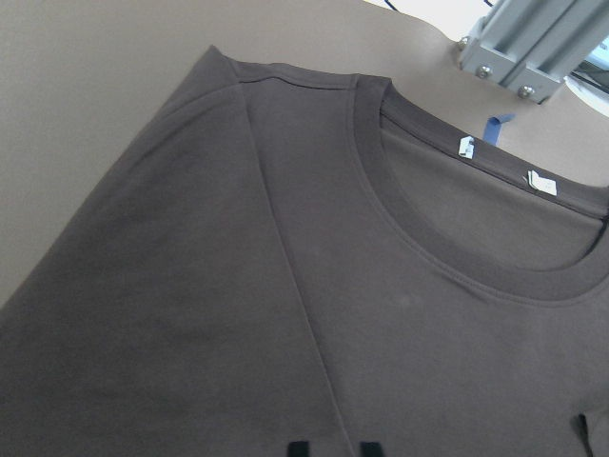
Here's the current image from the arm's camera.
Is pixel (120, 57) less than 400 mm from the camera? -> yep
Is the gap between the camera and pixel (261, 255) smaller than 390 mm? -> yep
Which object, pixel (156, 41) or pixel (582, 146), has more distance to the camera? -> pixel (582, 146)
